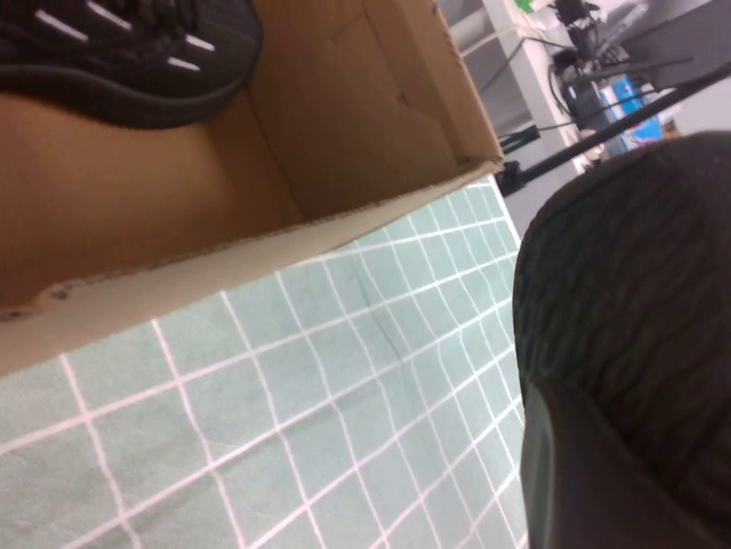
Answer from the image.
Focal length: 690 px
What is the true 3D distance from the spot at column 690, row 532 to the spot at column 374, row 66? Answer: Roughly 31.3 centimetres in a straight line.
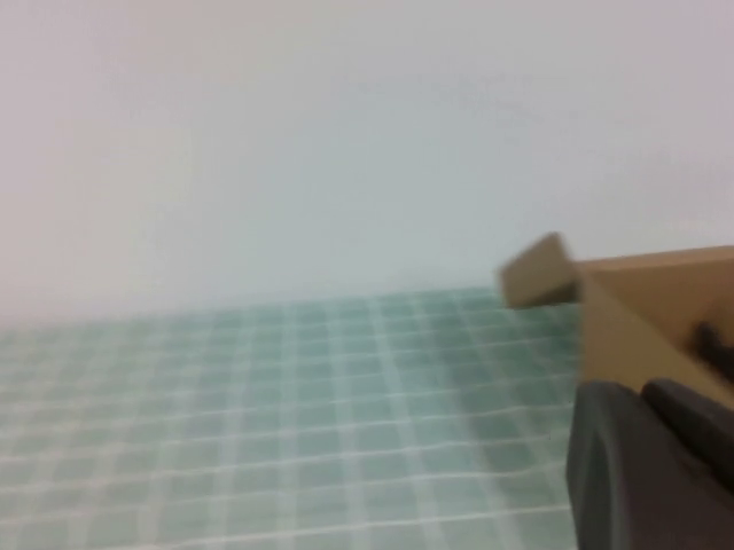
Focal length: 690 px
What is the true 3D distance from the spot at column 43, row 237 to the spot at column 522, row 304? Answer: Roughly 49.9 centimetres in a straight line.
